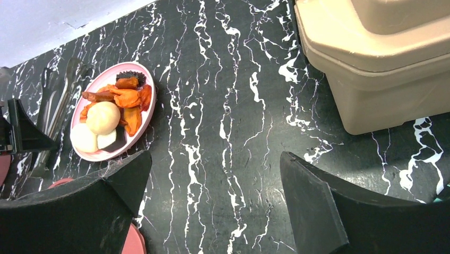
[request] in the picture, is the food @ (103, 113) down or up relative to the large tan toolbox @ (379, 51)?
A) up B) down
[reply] B
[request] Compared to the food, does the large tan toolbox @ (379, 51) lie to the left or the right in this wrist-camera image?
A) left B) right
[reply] B
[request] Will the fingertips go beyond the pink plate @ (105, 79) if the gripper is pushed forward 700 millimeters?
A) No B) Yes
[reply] B
